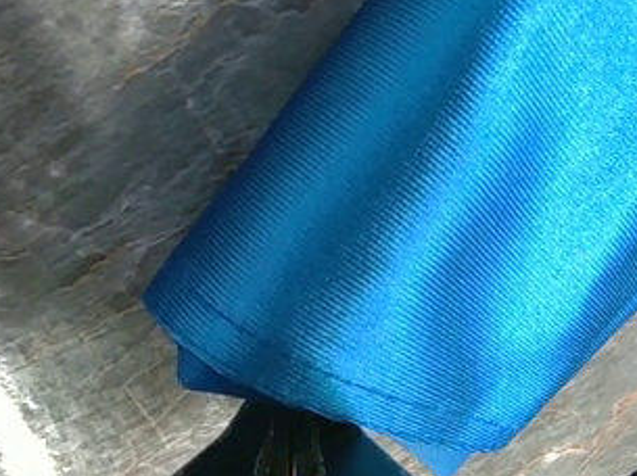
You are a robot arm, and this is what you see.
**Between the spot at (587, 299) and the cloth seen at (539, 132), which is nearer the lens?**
The cloth seen at (539, 132) is nearer the lens.

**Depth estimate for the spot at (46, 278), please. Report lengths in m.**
It's 0.116m away.

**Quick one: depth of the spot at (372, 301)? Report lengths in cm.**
Maybe 11.4cm.

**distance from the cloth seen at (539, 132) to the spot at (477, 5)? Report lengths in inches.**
I'd say 0.8in.

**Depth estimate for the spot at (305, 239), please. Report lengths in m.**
The spot at (305, 239) sits about 0.112m away.

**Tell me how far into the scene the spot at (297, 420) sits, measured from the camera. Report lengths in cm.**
The spot at (297, 420) sits about 11.5cm away.

